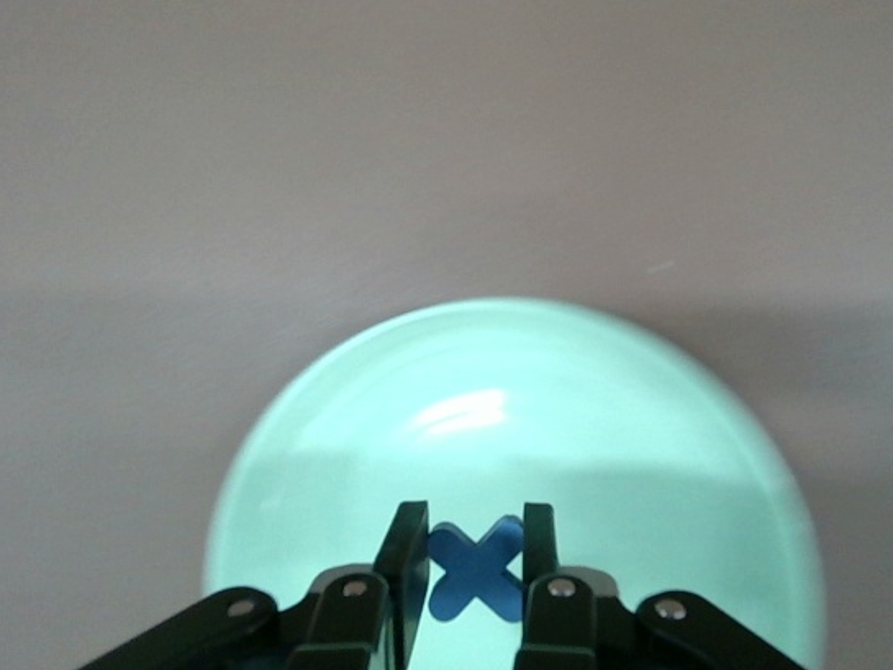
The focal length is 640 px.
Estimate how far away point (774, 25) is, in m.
0.233
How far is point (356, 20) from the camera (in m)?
0.250
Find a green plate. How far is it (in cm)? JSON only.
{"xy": [477, 407], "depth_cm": 23.4}
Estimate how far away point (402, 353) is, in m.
0.226
